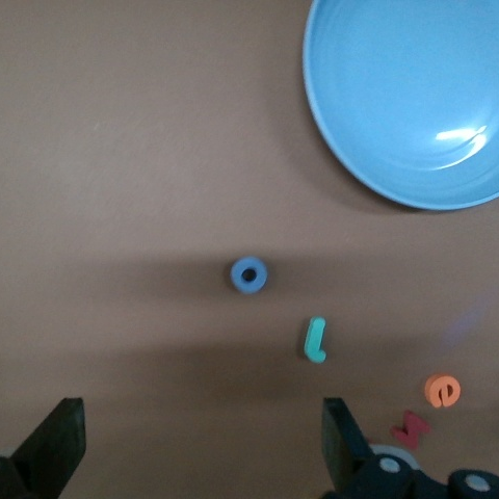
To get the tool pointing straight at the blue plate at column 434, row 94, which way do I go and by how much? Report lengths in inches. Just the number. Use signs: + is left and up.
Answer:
-6, 7
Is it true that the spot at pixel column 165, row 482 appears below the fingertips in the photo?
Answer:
yes
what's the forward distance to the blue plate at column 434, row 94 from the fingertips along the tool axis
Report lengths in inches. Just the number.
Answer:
6
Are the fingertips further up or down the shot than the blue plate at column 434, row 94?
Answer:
down
